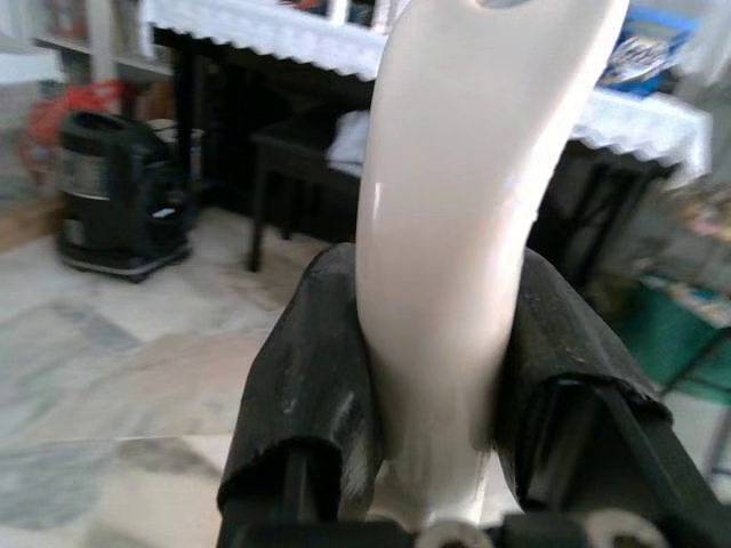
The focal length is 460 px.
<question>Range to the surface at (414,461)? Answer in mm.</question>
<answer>Measured from the camera, the surface at (414,461) is 69mm away.</answer>
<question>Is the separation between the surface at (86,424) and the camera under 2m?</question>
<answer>Yep.</answer>
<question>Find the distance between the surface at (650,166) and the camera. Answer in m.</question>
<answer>The range from the camera to the surface at (650,166) is 1.064m.</answer>
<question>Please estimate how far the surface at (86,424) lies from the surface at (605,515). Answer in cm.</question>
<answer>The estimated distance from the surface at (605,515) to the surface at (86,424) is 104.8cm.</answer>
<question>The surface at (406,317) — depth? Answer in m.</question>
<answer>Looking through the camera, the surface at (406,317) is about 0.060m away.</answer>
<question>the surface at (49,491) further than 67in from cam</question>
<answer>Nope.</answer>
